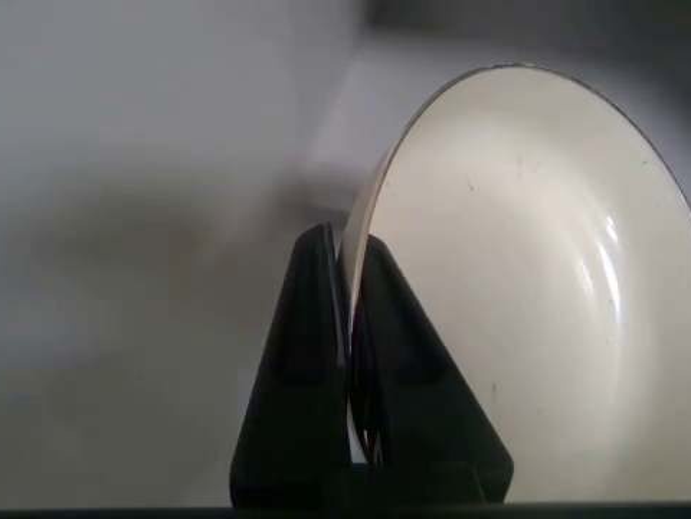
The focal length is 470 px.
Measured from the camera, pixel <612, 90> is 41.2 cm away.
The camera depth at pixel <524, 137> is 15.6 cm.
In camera coordinates, pixel <396, 219> has a depth of 13.6 cm.
